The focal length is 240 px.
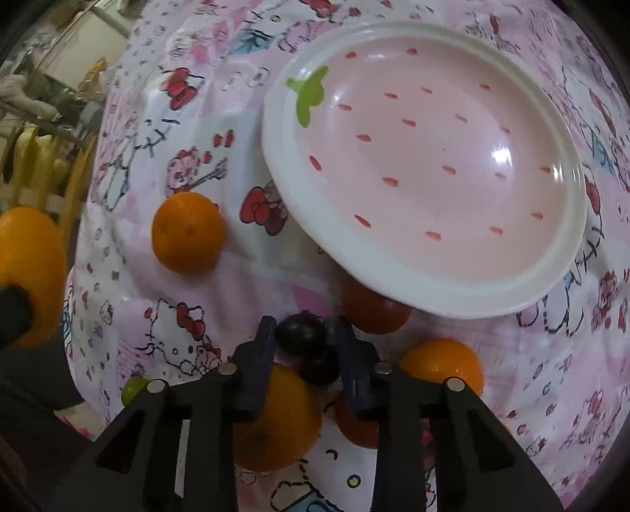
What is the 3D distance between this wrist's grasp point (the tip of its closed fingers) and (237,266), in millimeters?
52

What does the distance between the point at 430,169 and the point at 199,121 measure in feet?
0.50

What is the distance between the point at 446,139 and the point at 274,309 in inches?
5.55

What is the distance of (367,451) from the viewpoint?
0.11 metres

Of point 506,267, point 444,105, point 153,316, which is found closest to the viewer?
point 506,267

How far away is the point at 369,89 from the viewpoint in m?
0.12

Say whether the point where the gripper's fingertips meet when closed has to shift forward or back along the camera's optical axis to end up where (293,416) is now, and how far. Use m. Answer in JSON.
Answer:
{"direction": "back", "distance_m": 0.037}

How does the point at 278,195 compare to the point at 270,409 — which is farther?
the point at 278,195

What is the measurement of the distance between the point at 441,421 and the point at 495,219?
107mm

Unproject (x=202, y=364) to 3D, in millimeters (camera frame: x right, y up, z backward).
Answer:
(-65, -64, -133)

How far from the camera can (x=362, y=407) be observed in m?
0.06

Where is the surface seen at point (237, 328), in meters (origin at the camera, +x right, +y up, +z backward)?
(-0.038, -0.037, -0.130)

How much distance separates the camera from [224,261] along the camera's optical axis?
132mm

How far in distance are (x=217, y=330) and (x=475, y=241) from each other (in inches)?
5.96

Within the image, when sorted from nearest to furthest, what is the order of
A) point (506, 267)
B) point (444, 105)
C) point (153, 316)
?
1. point (506, 267)
2. point (444, 105)
3. point (153, 316)

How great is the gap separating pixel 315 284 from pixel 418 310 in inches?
2.13

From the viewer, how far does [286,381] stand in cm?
10.4

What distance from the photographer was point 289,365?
122mm

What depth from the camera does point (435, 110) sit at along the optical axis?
115mm

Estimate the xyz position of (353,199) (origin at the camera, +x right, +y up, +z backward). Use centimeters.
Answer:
(2.4, 3.1, -11.7)

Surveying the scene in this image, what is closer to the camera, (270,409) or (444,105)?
(270,409)

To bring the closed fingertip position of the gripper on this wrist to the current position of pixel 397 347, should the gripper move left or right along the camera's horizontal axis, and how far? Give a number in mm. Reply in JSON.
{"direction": "right", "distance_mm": 46}

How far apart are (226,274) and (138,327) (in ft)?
0.28

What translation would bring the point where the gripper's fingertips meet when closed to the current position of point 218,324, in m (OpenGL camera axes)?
(-0.051, 0.000, -0.003)

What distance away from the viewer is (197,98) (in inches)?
5.53

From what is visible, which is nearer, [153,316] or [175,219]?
[175,219]

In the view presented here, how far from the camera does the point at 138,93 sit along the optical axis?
5.94 inches
